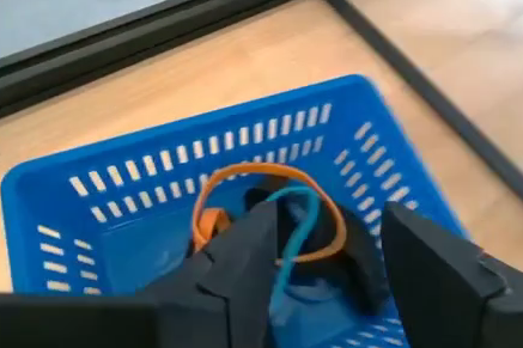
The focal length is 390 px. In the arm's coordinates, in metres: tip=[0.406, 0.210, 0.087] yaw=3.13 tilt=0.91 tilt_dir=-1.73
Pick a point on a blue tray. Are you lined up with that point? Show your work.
Blue tray: pixel (98, 200)
Where the gripper would land if it went straight down: (292, 271)
Offset right in the picture ≈ -0.082 m
Offset up in the picture ≈ 0.028 m
Picture right, in the arm's axes = (cos(yaw), sin(yaw)) = (cos(3.13), sin(3.13)) = (-1.000, 0.012)
Picture up, in the arm's axes = (-sin(yaw), cos(yaw)) = (-0.012, -1.000)
Move = offset right × picture right + offset up × picture up = -0.082 × (-1.000, 0.012) + 0.028 × (-0.012, -1.000) = (0.082, -0.029) m
New position = tip + move = (0.406, 0.210) + (0.082, -0.029) = (0.488, 0.181) m
Distance to move = √(0.082² + (-0.029)²) = 0.087 m
Lined up (within 0.02 m)? 0.087 ≥ 0.02, so no
